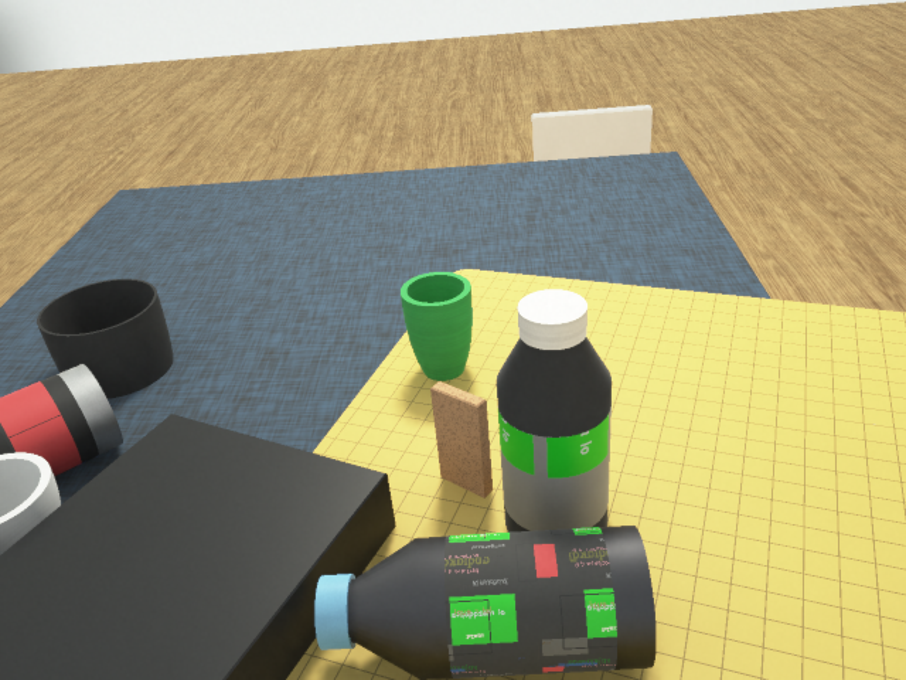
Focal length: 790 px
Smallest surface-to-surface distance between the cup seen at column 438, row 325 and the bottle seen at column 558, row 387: 107 millimetres
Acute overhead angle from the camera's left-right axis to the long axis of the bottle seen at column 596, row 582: 0 deg
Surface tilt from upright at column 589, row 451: 0 deg
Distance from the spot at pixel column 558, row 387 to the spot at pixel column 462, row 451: 96 millimetres
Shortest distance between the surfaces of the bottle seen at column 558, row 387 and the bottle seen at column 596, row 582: 20 millimetres
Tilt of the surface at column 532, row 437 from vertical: 1 deg
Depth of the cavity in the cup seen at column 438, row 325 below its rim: 58 millimetres
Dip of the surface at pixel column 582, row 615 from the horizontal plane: 53 deg
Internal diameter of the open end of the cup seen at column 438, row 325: 37 millimetres
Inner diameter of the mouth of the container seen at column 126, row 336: 75 millimetres
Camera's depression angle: 32 deg
